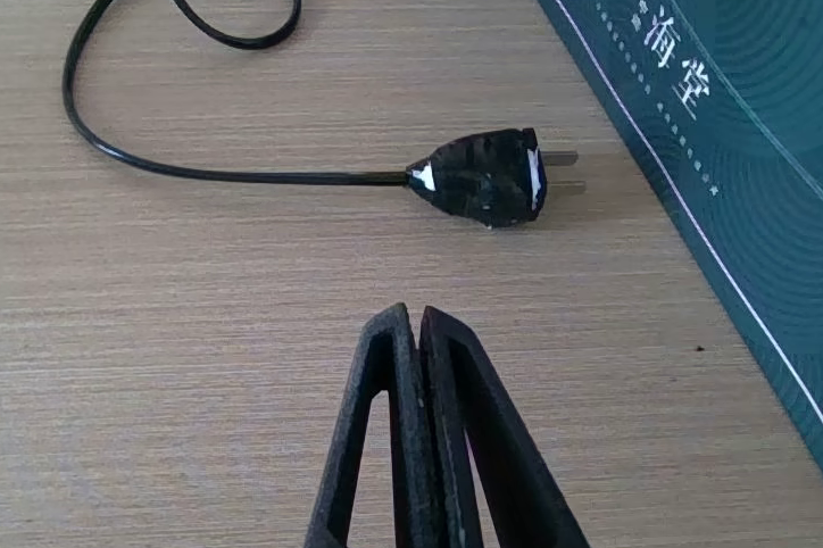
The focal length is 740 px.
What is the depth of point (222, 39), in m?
0.291
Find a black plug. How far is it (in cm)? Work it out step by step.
Pixel: (480, 179)
Endpoints: (443, 146), (545, 201)
Size in the image = √((545 - 443)² + (201 - 146)²) = 116 px
True size ≈ 4.1 cm
Depth = focal length × true size / size in the image = 740 × 4.1 / 116 = 26.2 cm
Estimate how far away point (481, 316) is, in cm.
25.6
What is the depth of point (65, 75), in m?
0.283
